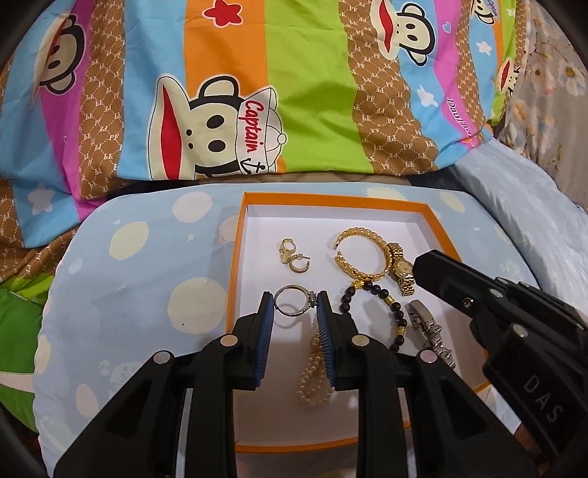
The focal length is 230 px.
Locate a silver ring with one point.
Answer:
(290, 303)

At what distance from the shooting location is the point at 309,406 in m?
0.118

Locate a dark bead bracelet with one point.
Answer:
[382, 297]

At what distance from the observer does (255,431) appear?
0.103m

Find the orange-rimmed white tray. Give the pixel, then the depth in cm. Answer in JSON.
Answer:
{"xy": [235, 264], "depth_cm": 15.7}

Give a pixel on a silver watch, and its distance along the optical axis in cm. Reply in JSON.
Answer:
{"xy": [429, 330], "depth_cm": 14.4}

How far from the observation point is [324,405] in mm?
119

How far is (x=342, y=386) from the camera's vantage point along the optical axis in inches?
2.48

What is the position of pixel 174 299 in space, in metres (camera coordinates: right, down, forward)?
(-0.096, 0.048, 0.159)

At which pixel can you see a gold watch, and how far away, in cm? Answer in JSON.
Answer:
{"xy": [400, 270], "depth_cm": 18.8}

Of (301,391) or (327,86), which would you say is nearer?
(301,391)

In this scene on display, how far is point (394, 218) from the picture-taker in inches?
9.47

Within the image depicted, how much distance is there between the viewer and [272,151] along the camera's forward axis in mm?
327

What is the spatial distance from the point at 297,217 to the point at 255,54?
27.1 cm

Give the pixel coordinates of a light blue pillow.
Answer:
[533,221]

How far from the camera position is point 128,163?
259mm

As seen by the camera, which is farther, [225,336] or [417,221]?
[417,221]

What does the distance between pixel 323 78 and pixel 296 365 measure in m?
0.379

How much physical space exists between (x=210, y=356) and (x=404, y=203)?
0.234 metres

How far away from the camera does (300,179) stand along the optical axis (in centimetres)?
33.4

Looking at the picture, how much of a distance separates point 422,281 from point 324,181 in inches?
10.38

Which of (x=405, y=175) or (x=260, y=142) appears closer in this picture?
(x=260, y=142)

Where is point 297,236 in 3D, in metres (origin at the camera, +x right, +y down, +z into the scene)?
(0.004, -0.003, 0.215)
